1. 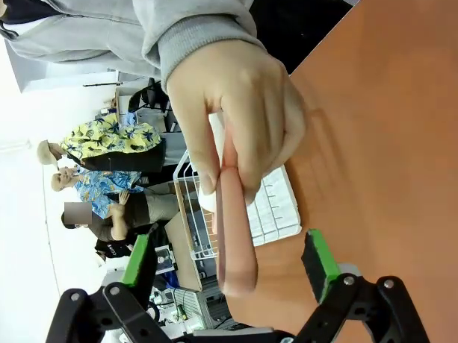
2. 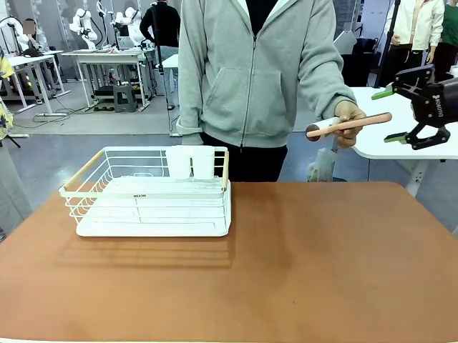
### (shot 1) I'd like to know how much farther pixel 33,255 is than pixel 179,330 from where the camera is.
Pixel 33,255 is farther by 8.5ft.

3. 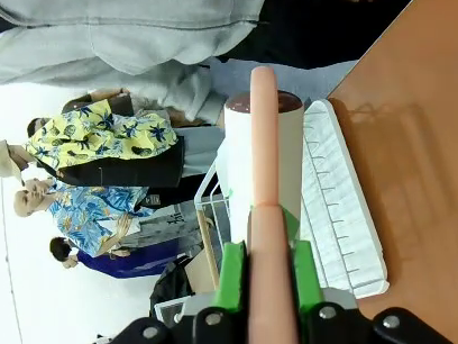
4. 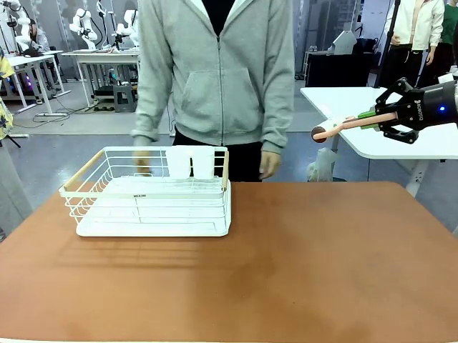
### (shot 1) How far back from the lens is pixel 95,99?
I'd say 14.3ft.

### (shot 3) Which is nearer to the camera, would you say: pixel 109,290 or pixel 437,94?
Looks like pixel 437,94.

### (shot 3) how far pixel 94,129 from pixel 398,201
That's roughly 5.2ft.

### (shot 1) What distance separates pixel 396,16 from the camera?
Roughly 1.0ft.

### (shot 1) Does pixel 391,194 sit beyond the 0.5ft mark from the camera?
Yes.

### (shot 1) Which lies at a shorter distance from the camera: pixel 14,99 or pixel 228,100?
Pixel 228,100 is nearer.

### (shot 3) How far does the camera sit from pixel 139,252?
That's 15.5ft.

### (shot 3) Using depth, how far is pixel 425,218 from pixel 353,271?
0.6ft

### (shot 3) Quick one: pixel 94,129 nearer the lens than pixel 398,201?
No.

